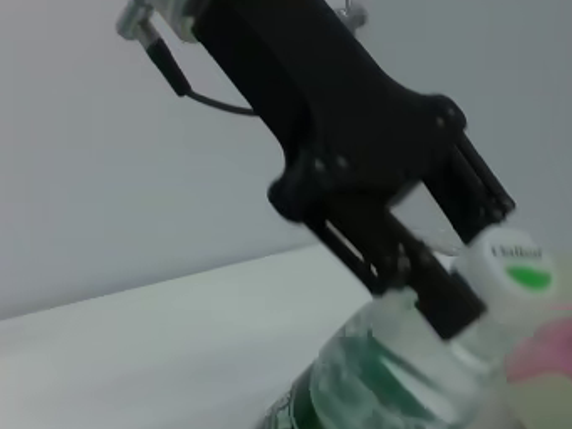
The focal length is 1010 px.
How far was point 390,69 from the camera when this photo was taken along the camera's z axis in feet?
2.966

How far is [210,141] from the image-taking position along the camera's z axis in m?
0.915

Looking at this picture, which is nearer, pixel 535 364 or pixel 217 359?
pixel 535 364

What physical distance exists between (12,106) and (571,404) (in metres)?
0.563

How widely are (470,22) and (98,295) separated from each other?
1.289 ft

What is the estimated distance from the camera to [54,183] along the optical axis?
2.840 feet

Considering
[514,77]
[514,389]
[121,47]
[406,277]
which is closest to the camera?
[406,277]

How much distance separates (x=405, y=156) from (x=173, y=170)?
1.903 ft

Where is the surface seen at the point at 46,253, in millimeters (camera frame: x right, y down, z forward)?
(-203, 34, 872)

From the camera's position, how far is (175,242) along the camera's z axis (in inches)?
36.06

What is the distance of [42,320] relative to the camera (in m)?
0.836

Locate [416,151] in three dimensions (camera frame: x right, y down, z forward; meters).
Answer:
(0.045, -0.022, 0.345)

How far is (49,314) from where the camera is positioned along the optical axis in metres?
0.851

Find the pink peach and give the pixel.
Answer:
[571, 364]

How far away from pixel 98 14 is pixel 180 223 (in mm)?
194

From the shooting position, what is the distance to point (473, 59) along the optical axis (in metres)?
0.781

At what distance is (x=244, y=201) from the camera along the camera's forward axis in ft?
3.074

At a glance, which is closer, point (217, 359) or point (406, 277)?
point (406, 277)
